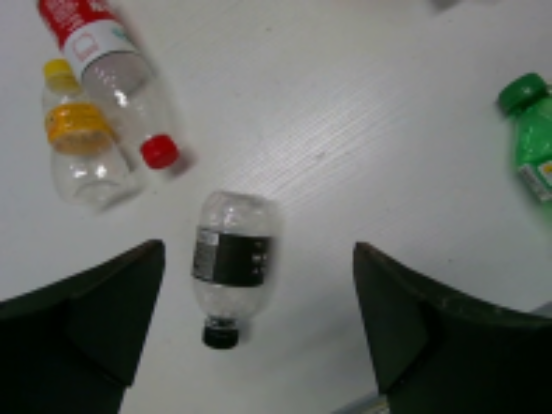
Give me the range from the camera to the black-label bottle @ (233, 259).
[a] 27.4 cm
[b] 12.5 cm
[a]
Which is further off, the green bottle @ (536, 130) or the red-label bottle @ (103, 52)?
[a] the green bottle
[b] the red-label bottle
[b]
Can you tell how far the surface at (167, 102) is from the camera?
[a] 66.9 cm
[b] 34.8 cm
[b]
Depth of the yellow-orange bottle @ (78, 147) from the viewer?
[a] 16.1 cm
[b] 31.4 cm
[b]
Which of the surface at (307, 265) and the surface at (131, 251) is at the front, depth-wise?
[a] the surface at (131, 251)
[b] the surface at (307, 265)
[a]
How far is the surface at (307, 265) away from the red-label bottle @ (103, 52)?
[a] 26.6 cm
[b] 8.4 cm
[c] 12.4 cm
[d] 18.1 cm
[a]
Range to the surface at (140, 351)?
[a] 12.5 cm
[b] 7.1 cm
[a]
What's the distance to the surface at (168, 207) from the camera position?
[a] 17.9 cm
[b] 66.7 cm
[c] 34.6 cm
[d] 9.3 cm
[c]
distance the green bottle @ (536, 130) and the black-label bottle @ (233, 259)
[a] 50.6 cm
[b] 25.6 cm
[b]
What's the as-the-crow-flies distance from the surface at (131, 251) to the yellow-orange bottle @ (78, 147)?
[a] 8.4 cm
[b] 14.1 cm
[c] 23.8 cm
[c]
